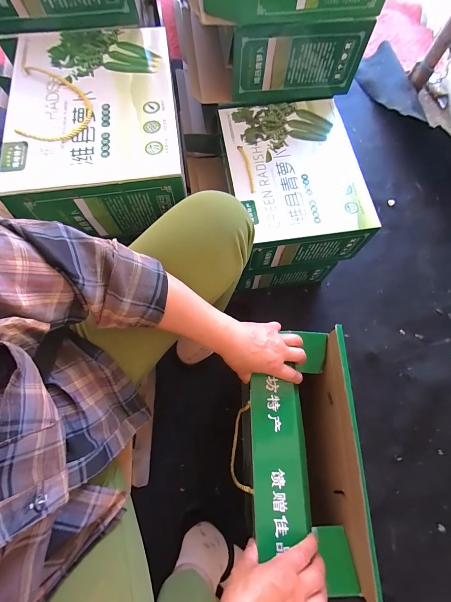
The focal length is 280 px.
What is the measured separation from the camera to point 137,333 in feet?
1.301

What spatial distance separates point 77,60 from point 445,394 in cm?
102.7

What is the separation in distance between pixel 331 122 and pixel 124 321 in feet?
2.156

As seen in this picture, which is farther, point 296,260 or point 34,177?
point 296,260

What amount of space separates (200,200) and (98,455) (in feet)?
1.126

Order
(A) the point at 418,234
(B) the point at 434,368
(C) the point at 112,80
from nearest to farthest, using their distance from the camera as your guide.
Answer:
(C) the point at 112,80 → (B) the point at 434,368 → (A) the point at 418,234

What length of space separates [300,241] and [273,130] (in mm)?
277

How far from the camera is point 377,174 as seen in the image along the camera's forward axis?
92.4 cm

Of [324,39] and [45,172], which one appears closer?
[45,172]

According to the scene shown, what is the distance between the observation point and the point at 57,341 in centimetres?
34.6

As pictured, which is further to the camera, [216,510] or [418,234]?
[418,234]

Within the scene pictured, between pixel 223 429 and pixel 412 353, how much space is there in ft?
1.715

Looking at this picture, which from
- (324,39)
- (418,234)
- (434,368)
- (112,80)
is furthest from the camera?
(418,234)

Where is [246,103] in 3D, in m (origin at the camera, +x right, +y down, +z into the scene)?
(0.048, -0.453, 0.636)

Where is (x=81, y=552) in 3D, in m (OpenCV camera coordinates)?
(-0.162, 0.284, 0.312)

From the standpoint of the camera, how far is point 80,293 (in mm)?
274

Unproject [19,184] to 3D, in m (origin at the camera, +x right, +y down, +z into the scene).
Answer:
(-0.289, -0.163, 0.388)

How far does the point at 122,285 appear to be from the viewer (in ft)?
0.996

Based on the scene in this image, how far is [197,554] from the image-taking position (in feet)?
1.622

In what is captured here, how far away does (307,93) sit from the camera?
2.092ft

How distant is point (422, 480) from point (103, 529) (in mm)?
676

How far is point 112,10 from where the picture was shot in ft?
1.619

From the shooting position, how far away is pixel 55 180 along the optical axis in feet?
1.282
